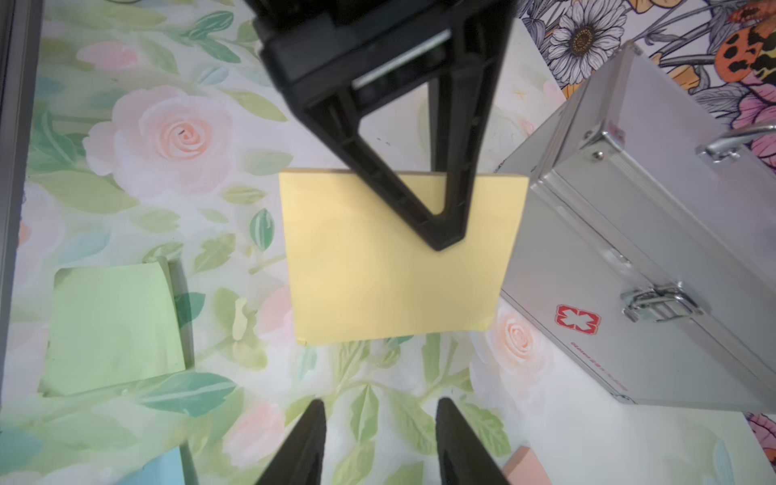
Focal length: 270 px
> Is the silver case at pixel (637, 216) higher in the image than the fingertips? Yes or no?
Yes.
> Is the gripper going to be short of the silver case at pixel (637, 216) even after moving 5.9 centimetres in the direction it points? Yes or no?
yes
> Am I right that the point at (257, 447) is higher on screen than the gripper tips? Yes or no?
No.
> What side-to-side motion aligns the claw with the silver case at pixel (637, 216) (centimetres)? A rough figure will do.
Roughly 16 centimetres right.
